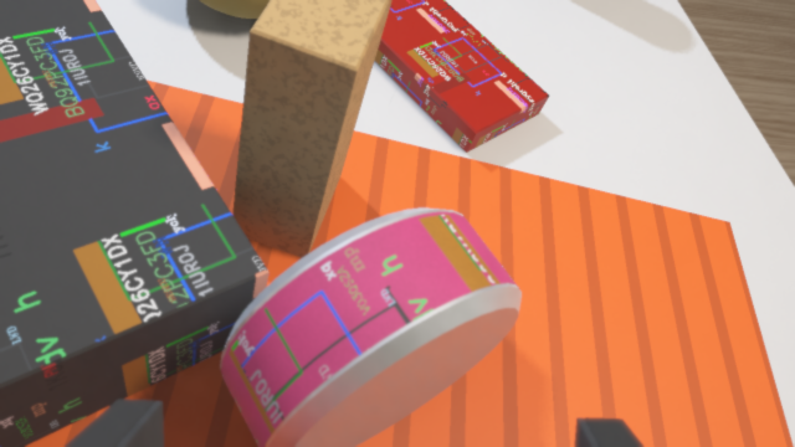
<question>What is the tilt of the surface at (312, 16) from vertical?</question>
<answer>90 degrees.</answer>
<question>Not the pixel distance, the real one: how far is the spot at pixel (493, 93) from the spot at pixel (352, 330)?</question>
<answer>7.7 in.</answer>
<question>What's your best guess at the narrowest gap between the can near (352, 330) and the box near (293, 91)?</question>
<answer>1.4 in.</answer>
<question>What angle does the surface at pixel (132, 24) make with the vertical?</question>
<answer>90 degrees.</answer>
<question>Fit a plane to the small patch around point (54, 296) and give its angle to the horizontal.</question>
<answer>0 degrees.</answer>
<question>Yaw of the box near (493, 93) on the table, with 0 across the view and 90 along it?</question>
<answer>49 degrees.</answer>
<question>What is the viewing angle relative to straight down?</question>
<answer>39 degrees.</answer>
